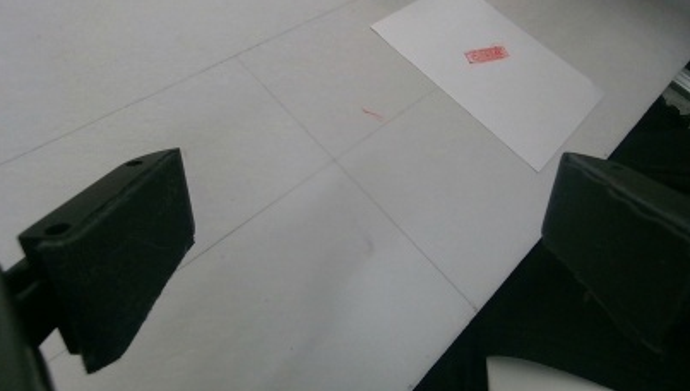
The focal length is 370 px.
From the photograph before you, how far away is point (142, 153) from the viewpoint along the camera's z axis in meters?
0.187

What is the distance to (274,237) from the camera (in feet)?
0.592

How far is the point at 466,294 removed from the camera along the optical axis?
0.186 meters

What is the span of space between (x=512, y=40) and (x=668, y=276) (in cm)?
26.6

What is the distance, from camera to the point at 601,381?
0.637 ft

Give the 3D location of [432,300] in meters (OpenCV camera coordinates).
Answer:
(0.043, 0.052, 0.181)

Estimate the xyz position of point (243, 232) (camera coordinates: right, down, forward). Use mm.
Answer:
(-49, 18, 179)

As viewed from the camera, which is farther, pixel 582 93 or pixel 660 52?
pixel 660 52

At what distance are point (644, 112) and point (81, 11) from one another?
387 millimetres

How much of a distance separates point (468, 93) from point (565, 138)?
0.072 metres

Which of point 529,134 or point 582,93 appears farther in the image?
point 582,93

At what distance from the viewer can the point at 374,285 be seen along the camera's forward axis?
0.179 metres

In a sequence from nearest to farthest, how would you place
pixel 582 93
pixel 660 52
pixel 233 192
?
pixel 233 192 < pixel 582 93 < pixel 660 52

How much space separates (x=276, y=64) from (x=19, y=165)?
5.56 inches

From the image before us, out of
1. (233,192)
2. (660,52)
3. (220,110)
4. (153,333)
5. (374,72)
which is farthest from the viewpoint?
(660,52)

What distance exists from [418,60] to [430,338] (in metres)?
0.178

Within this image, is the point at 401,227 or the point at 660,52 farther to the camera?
the point at 660,52

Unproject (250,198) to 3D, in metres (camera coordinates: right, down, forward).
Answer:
(-0.047, 0.001, 0.187)

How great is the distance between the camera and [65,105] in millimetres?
190

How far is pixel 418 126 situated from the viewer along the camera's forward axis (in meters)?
0.229

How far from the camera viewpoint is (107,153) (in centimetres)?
18.3

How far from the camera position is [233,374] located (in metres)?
0.151

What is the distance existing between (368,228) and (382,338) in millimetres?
54
